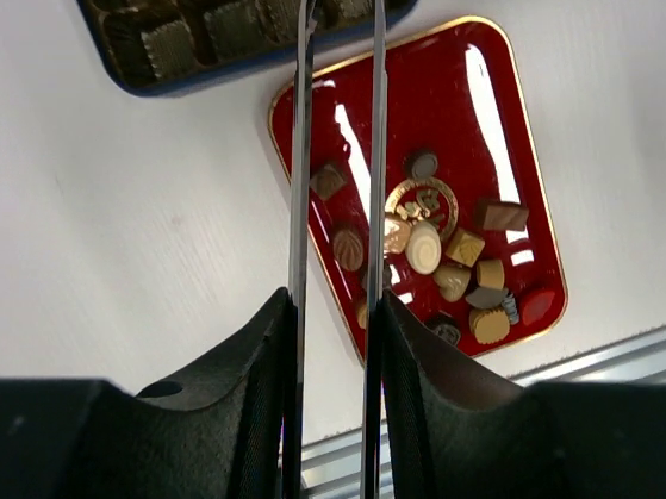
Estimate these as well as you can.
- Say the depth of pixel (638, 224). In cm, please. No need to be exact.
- Roughly 36 centimetres from the viewpoint.
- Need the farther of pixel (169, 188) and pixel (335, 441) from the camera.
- That's pixel (335, 441).
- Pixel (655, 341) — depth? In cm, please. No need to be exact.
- Around 39 centimetres.
